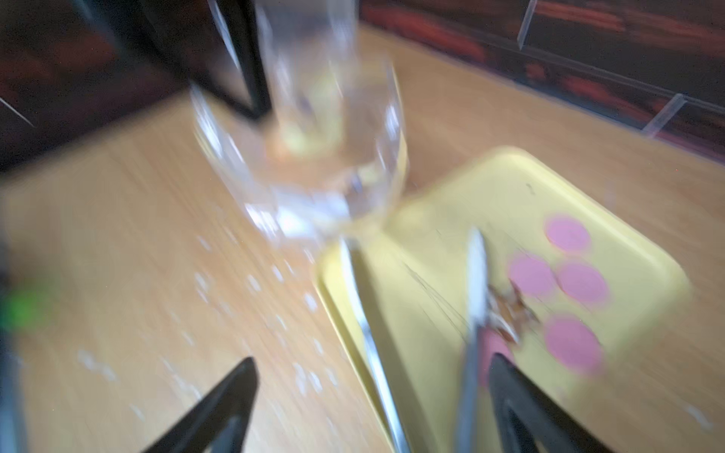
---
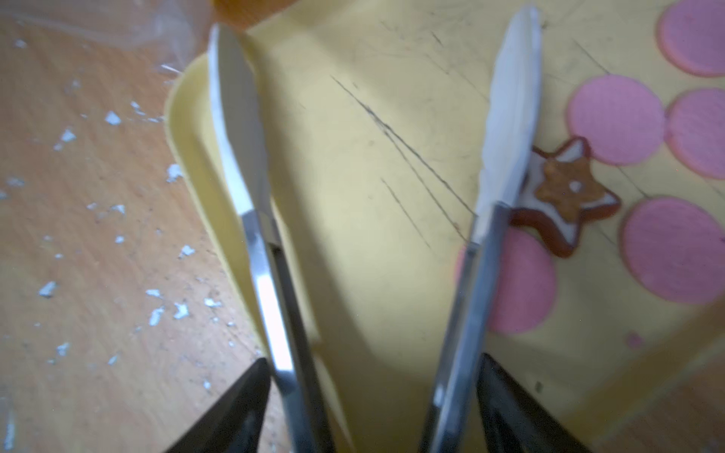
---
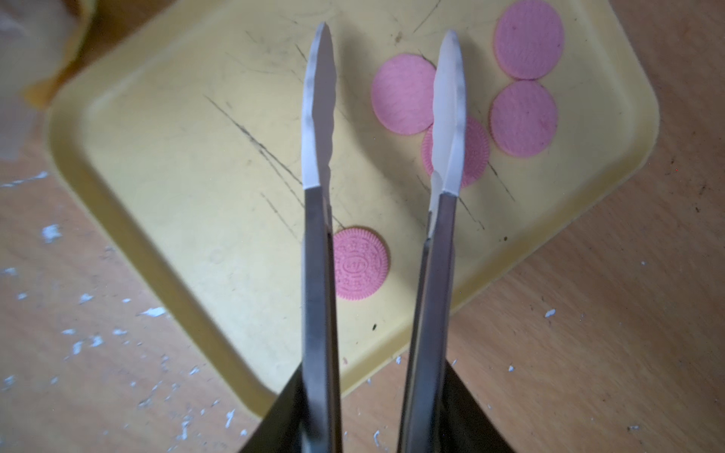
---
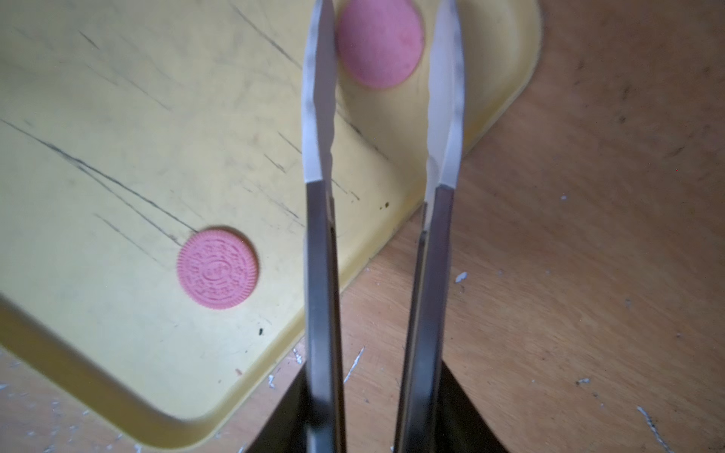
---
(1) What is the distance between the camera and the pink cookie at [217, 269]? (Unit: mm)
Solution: 140 millimeters
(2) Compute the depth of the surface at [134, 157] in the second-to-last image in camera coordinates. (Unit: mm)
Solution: 146 millimeters
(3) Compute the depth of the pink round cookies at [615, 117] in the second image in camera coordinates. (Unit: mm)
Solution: 123 millimeters
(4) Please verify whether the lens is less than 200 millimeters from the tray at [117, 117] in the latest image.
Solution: Yep
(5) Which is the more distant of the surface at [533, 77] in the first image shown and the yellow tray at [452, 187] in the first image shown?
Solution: The surface at [533, 77] in the first image shown
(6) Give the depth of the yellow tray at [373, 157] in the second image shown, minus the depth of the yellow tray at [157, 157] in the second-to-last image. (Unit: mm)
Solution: -23 millimeters
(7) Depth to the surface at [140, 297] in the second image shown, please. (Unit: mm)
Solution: 117 millimeters
